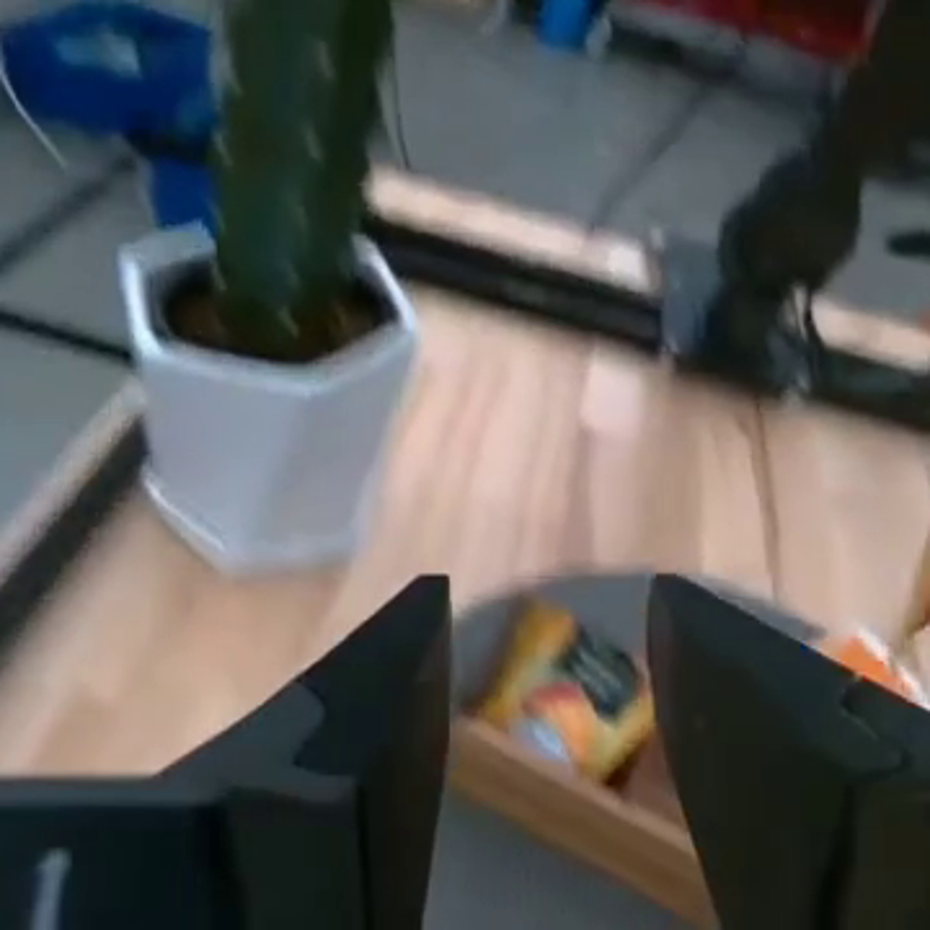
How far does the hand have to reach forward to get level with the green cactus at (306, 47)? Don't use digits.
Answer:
two hundred twenty-nine millimetres
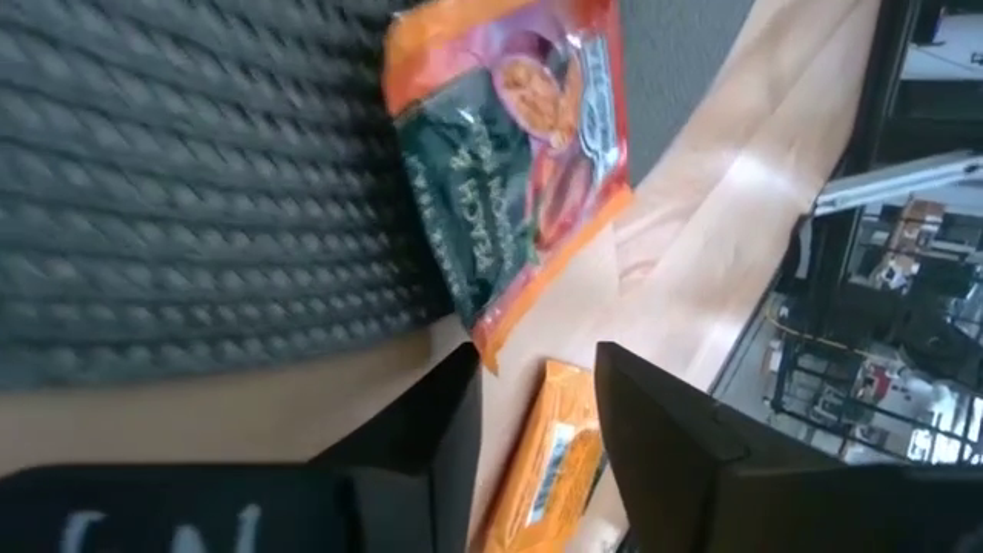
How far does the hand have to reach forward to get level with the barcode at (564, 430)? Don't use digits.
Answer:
thirty-four millimetres
